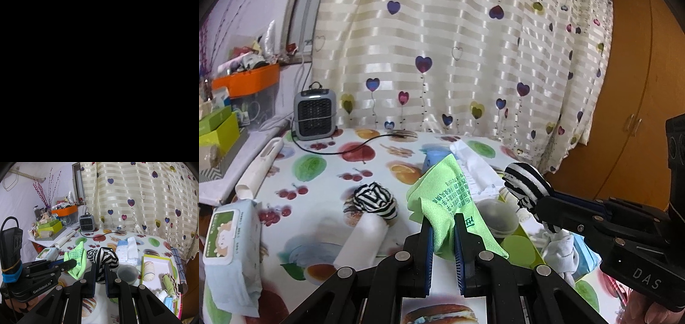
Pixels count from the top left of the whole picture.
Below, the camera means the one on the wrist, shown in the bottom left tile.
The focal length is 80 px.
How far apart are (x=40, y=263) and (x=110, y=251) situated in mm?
152

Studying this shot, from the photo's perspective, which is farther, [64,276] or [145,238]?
[145,238]

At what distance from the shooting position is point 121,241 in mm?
346

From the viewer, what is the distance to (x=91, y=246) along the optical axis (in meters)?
0.449

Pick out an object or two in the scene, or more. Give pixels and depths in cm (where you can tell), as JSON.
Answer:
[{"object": "plastic cup", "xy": [127, 273], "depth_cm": 21.5}, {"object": "tissue pack", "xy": [126, 249], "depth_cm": 28.4}, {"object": "green roll", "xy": [169, 283]}, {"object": "white rolled towel", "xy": [149, 271], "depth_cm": 21.2}, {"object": "green cloth", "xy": [77, 262], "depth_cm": 16.4}, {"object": "green-rimmed tray", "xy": [162, 266], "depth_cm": 26.2}]

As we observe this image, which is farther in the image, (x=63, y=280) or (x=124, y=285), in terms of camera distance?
(x=63, y=280)

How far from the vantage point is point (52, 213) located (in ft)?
2.382

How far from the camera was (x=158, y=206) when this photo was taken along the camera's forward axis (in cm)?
44.6

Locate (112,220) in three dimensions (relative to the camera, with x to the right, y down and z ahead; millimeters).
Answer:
(110, -198, 656)

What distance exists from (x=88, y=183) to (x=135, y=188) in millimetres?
376

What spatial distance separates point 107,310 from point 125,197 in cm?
71.0

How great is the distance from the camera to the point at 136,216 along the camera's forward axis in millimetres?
601

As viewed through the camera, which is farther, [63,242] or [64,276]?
[63,242]

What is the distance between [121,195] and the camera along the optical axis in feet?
1.763

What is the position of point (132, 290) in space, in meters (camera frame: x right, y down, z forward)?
(0.034, 0.047, 0.064)

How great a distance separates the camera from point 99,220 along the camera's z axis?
72.1 centimetres

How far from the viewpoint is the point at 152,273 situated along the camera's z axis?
200mm

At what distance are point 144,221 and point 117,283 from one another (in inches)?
25.72
